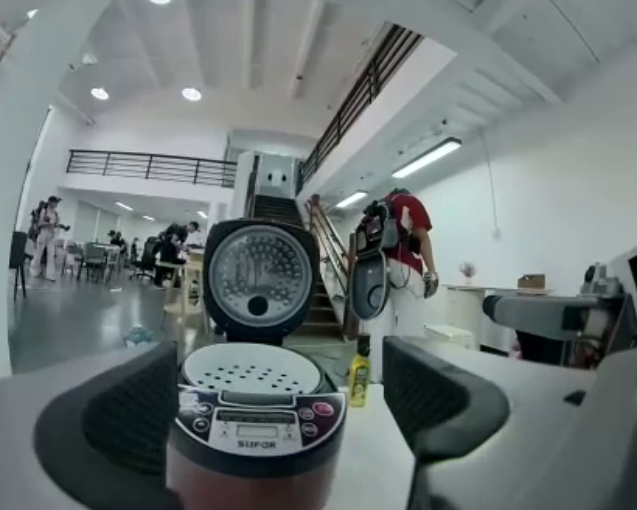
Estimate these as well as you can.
Depth check: which is nearer the camera, the surface at column 230, row 433 or the surface at column 417, row 173? the surface at column 230, row 433
Not the pixel distance, the real one: how far is the surface at column 403, row 52 from the surface at column 230, row 433? 3.10 metres
Tell me which of the surface at column 294, row 366 and the surface at column 403, row 52 sits nearer to the lens. the surface at column 294, row 366
i need the depth for the surface at column 194, row 286 2.48 metres
Camera distance of the surface at column 449, row 244? 2.93 metres
Kindly provide the distance between the surface at column 417, row 173 and the surface at column 294, row 366. 3.79 metres
For this image, is the surface at column 443, row 188 less than 5 metres away from the camera? Reply YES or NO. YES
